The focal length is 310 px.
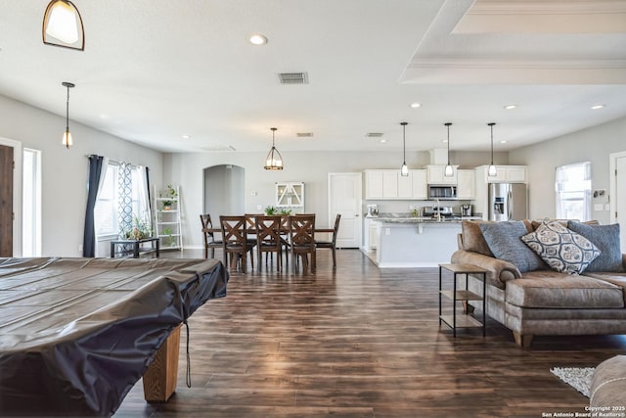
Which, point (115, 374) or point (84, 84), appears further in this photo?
point (84, 84)

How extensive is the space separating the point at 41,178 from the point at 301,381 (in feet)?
17.7

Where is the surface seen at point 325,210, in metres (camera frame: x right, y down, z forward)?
(0.35, 0.06, 8.69)

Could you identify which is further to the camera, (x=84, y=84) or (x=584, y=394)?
(x=84, y=84)

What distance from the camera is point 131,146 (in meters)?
7.29

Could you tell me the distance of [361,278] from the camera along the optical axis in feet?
16.0

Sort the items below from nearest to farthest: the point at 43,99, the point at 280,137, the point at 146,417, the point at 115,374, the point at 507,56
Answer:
the point at 115,374 < the point at 146,417 < the point at 507,56 < the point at 43,99 < the point at 280,137

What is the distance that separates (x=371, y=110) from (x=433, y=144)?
3.38 metres

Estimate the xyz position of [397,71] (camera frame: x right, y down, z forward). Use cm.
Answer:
(97, -157, 352)

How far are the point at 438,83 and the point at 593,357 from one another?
3.12 m

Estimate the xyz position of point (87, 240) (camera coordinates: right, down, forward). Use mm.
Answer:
(-4200, 583, 5711)

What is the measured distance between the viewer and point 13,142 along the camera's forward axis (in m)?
4.38

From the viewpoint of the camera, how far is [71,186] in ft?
18.0

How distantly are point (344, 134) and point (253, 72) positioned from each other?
3404 mm

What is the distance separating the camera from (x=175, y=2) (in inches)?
91.7

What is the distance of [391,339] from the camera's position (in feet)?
8.67

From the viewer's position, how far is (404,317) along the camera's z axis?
3154 millimetres

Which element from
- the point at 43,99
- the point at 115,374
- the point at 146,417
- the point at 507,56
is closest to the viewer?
the point at 115,374

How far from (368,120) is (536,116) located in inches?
114

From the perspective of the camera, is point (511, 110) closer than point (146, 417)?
No

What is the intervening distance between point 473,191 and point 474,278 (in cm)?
569

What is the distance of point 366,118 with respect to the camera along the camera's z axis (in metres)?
5.45

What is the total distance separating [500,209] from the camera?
25.0 ft
